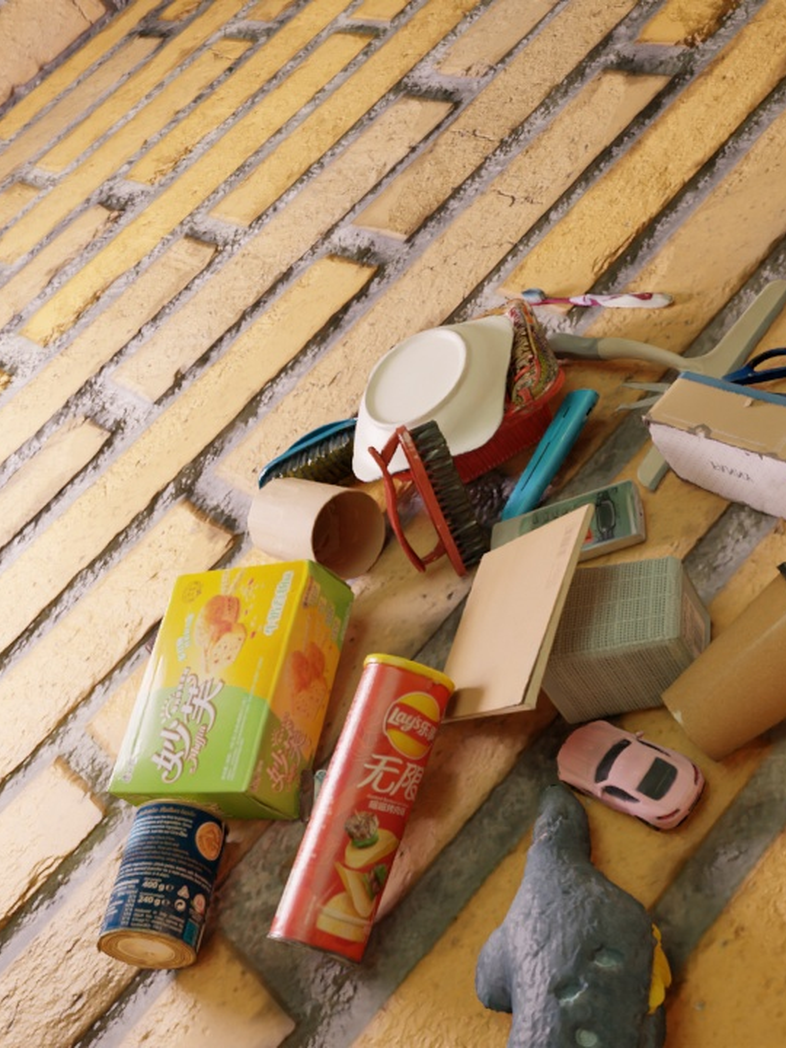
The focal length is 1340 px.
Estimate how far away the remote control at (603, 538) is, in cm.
111.6
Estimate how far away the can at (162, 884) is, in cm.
103.5
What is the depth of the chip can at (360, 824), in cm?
97.1
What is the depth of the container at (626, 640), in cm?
97.5
